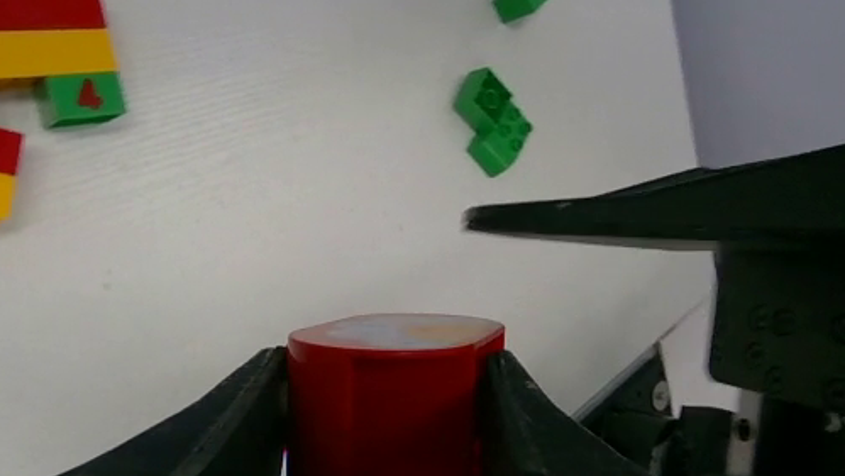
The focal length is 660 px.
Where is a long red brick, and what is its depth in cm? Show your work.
Pixel: (390, 442)
Endpoints: (292, 419), (476, 419)
Apparent size = 476 - 292 = 184 px
True size ~ 3.4 cm
Depth = focal length * true size / apparent size = 660 * 3.4 / 184 = 12.2 cm
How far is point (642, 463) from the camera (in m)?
0.553
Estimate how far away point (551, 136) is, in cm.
54.1
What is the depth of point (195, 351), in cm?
36.4
